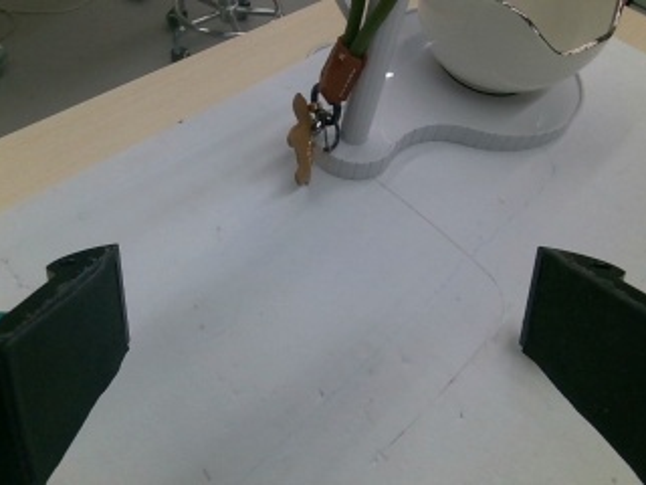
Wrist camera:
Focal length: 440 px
the small brown figure-shaped key charm at pixel (303, 152) depth value:
27.3 cm
distance from camera to the point at (362, 168):
29.4 cm
farther one between the point at (447, 338) and the point at (592, 190):
The point at (592, 190)
camera depth of the point at (166, 150):
28.9 cm
